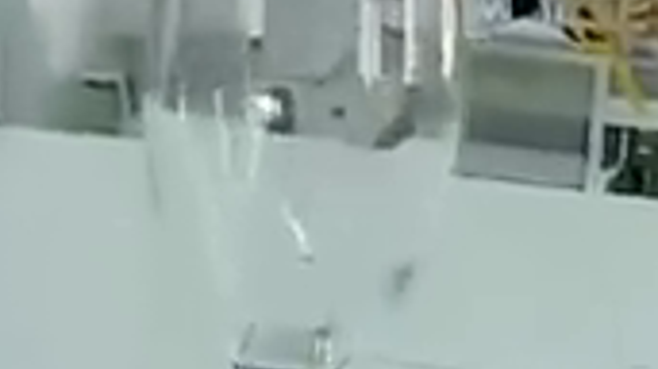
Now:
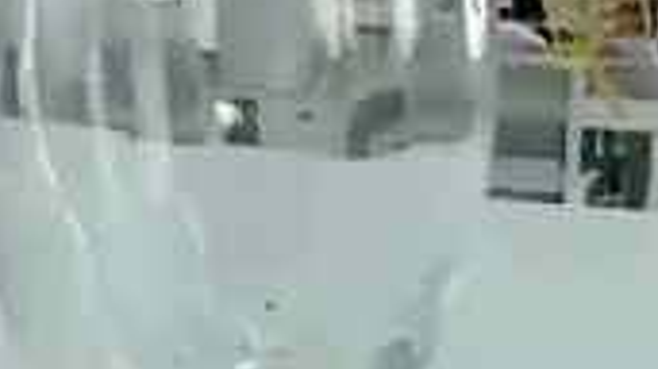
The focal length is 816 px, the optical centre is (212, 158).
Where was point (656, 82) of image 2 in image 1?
out of view
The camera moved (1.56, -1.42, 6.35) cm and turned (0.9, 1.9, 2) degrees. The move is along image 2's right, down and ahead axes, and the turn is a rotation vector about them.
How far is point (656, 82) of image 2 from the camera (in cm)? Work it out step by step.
Same point in image 1: out of view, so can't triangulate
Depth by eye: about 370.2 cm
